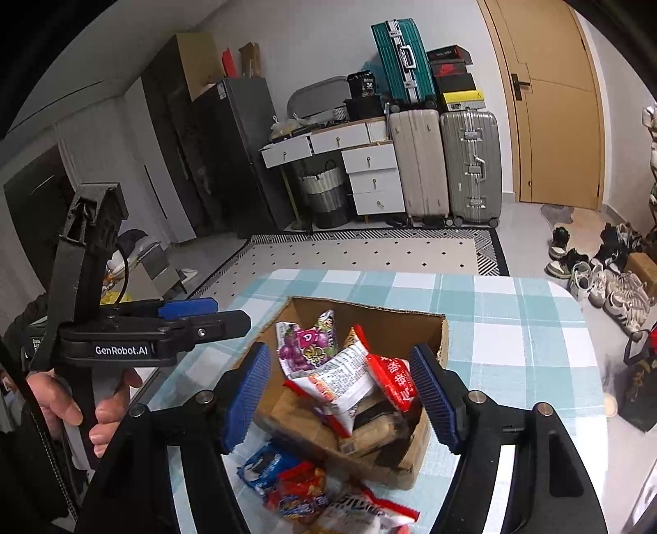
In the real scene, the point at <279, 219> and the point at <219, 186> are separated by 0.66 m, point to point.
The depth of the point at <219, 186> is 1.94 m.
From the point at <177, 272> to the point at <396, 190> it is 1.66 m.
